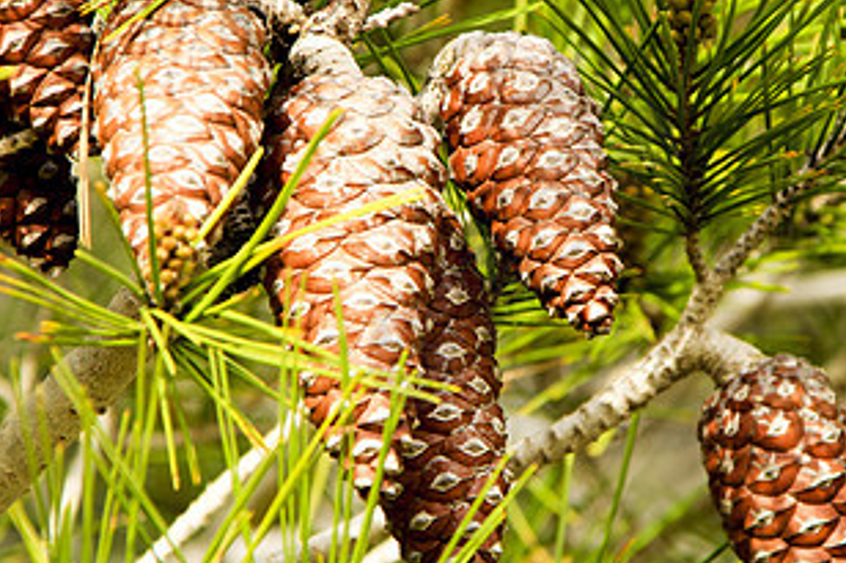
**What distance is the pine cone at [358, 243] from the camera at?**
roughly 0.405 meters

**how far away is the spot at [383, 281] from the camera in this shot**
roughly 0.404 meters

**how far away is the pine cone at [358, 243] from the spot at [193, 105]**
roughly 0.047 meters

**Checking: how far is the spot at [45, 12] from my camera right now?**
roughly 0.443 meters

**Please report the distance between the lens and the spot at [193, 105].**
roughly 0.409 meters

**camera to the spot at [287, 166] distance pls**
roughly 0.421 meters

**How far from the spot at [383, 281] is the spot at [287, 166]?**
roughly 0.038 meters

